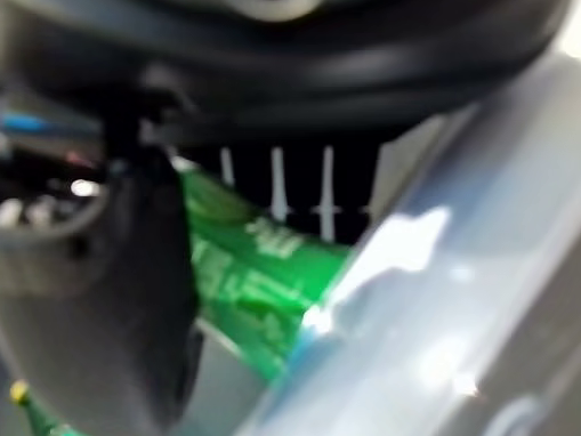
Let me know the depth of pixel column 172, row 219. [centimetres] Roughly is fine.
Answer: 7 centimetres
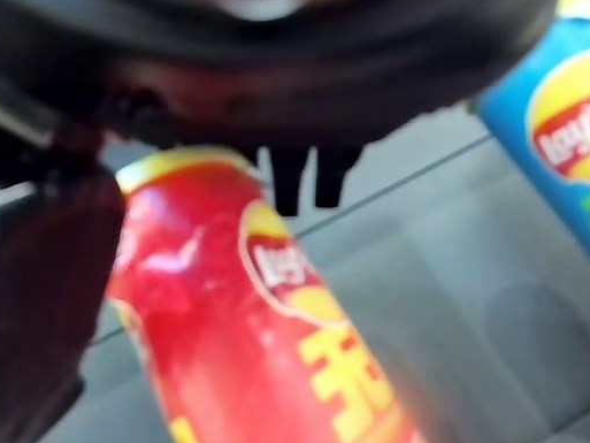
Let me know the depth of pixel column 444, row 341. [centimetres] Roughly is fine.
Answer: 26 centimetres
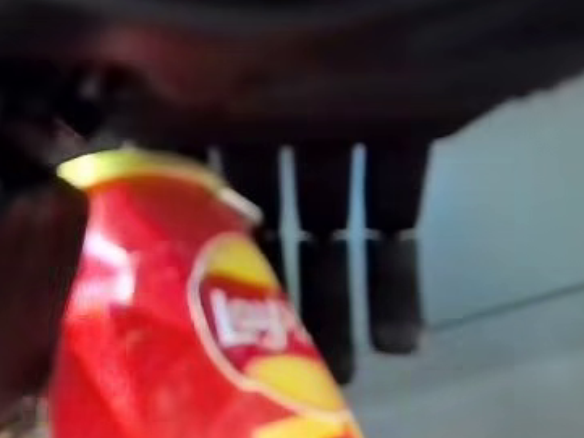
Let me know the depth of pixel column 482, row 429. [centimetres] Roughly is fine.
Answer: 29 centimetres
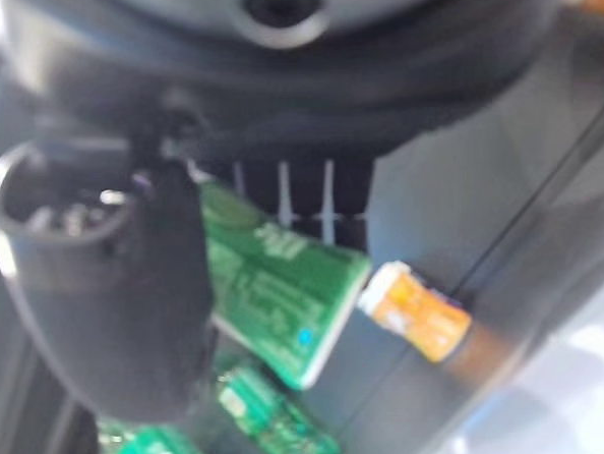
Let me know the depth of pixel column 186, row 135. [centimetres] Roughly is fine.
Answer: 6 centimetres
